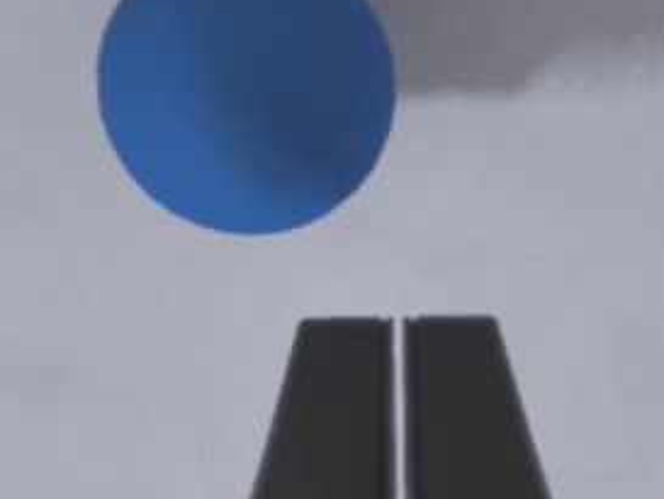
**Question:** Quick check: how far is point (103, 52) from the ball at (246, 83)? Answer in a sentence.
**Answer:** I'd say 22 mm.

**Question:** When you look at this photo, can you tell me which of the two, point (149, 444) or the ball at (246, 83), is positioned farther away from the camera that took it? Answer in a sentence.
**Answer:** Point (149, 444) is more distant.

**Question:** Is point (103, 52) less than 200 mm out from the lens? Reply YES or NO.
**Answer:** YES

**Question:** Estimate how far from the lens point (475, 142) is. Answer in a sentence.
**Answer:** It's roughly 164 mm from the lens.

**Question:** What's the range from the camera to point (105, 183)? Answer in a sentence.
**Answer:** Point (105, 183) sits about 171 mm away.

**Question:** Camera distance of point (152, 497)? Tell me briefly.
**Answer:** About 226 mm from the camera.

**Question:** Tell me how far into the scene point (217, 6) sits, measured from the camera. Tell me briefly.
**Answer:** 117 mm or so.

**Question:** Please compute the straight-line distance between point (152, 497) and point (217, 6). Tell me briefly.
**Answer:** Looks like 140 mm.

